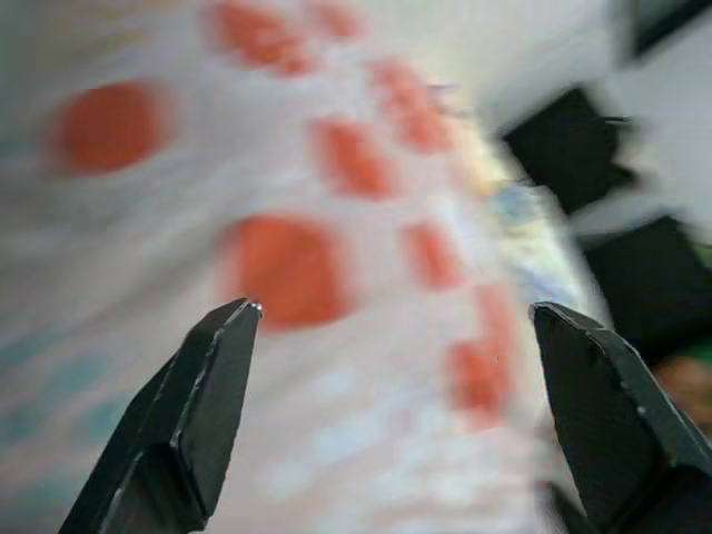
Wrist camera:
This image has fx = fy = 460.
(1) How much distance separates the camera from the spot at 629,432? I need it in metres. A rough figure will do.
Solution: 0.07 metres
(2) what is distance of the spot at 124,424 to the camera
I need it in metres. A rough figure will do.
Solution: 0.07 metres
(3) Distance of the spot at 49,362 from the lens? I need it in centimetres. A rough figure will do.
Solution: 18 centimetres
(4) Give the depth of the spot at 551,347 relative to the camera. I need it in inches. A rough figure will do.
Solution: 4 inches
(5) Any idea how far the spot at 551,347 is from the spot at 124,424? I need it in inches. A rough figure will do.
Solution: 3 inches
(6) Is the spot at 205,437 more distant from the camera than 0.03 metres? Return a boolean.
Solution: True
